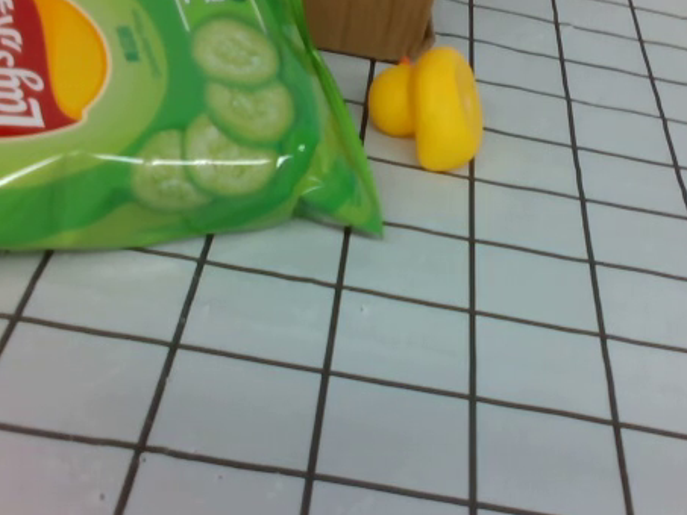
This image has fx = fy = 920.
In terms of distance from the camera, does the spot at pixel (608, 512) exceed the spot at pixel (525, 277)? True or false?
False.
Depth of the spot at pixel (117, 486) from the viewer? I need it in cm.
Around 25.3 centimetres.
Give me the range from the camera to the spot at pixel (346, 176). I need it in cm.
Around 32.1 centimetres.
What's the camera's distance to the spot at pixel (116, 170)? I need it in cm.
Roughly 28.7 centimetres.
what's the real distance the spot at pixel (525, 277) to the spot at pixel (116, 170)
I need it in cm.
It comes to 15.3 centimetres.
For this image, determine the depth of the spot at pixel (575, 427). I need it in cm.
Roughly 29.3 centimetres.
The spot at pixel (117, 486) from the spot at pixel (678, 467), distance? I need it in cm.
17.2 centimetres or so.
